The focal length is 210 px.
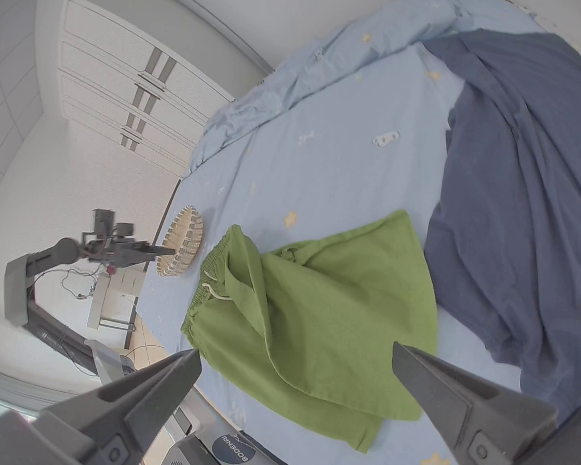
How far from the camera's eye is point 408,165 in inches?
11.53

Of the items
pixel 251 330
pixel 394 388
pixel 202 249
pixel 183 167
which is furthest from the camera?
pixel 183 167

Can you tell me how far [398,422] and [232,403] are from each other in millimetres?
308

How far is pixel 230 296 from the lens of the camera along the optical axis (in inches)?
14.85

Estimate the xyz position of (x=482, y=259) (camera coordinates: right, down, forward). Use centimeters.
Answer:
(20.2, 2.4, 16.8)

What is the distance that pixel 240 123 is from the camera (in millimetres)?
854

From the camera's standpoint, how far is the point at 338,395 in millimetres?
212

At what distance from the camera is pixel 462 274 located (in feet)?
0.592

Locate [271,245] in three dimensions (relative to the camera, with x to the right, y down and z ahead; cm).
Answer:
(-4.0, 2.6, 43.2)

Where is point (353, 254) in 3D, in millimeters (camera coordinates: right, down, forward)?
(88, 30, 281)

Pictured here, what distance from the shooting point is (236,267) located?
382mm

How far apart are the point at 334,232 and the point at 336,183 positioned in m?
0.102

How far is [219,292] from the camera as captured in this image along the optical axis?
0.433 metres

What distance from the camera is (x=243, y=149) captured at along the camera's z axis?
0.754 m

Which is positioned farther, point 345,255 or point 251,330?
point 251,330

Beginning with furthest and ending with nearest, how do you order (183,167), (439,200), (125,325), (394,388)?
(125,325) > (183,167) > (439,200) > (394,388)

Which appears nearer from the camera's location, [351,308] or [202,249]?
[351,308]

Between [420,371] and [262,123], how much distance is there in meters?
0.858

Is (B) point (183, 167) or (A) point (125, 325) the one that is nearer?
(B) point (183, 167)

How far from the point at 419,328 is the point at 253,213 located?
44.6 centimetres

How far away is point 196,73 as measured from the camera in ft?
3.597

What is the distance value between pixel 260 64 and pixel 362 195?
1.745m

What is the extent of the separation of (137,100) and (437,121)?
200.8 cm
